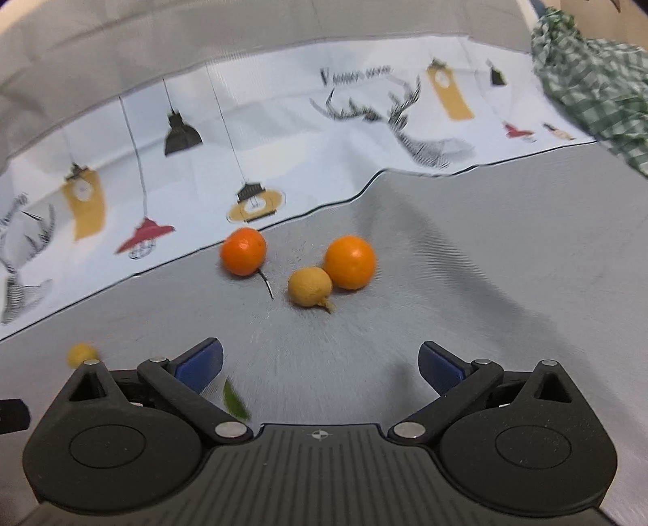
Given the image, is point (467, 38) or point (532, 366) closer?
point (532, 366)

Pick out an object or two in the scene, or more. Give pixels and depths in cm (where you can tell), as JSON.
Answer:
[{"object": "white cloth", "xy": [324, 134], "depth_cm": 39.5}, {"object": "small yellow fruit", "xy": [309, 286], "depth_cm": 20.9}, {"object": "grey desk", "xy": [506, 283], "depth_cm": 19.0}, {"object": "small green leaf", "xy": [235, 401], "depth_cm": 16.5}, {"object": "green checked fabric", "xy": [591, 81]}]

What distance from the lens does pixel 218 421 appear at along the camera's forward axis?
60mm

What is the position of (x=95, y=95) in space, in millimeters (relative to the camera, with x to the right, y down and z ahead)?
(-321, -251, 286)

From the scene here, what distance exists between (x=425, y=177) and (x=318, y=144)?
155 mm

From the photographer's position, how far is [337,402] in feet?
0.52

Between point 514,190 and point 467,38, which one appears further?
point 467,38

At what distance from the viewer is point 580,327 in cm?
15.4

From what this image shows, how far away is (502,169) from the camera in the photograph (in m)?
0.33

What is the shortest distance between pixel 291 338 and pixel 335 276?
54mm

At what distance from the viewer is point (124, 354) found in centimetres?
19.6

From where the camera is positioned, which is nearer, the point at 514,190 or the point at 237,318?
the point at 237,318

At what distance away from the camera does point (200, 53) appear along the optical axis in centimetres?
33.6

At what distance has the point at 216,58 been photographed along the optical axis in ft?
1.14

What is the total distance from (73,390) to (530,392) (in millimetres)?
128

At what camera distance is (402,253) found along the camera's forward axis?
232 mm

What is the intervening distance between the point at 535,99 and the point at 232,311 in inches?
30.03

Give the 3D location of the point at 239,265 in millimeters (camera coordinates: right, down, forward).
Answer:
(-64, -4, 233)
